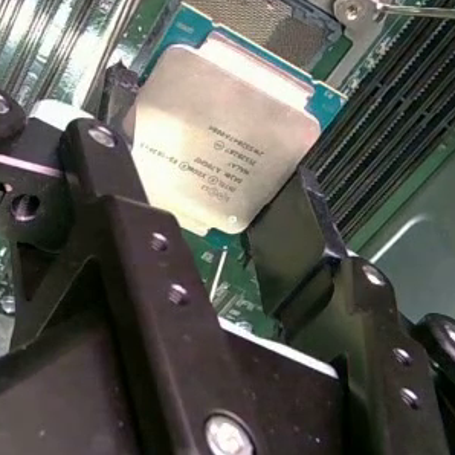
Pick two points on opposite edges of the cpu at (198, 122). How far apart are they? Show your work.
Physical size: about 4.3 cm
Edges: (139, 88), (290, 175)
Size in the image = sqrt((290 - 139)^2 + (175 - 88)^2) = 174 px
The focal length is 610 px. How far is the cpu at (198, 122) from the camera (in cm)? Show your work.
Depth = focal length * physical size / size in the image = 610 * 4.3 / 174 = 15.1 cm
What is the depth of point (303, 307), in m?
0.127
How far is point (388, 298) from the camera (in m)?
0.115
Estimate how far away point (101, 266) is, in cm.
8.4
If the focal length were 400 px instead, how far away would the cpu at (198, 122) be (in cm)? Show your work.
Depth = focal length * physical size / size in the image = 400 * 4.3 / 174 = 9.9 cm
